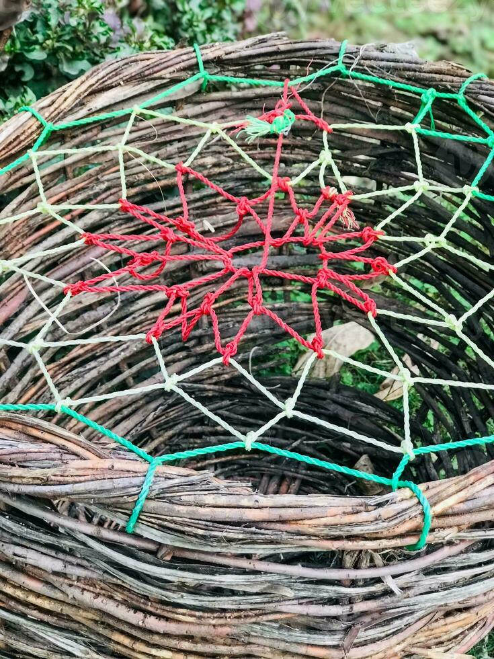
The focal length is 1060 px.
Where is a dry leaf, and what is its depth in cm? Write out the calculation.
Location: (339, 345)
Edge pixels: (294, 374), (365, 328)
Size in the image = √((365 - 294)² + (374 - 328)²) = 85 px
Physical size ≈ 10.8 cm
Distance = focal length · physical size / size in the image = 1060 · 10.8 / 85 = 134.7 cm
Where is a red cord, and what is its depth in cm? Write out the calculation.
Location: (226, 255)
Edge pixels: (67, 285), (379, 234)
Size in the image = √((379 - 67)² + (285 - 234)²) = 316 px
Physical size ≈ 31.4 cm
Distance = focal length · physical size / size in the image = 1060 · 31.4 / 316 = 105.3 cm
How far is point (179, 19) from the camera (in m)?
1.491
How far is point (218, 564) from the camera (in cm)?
83.0
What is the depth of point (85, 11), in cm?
126.1
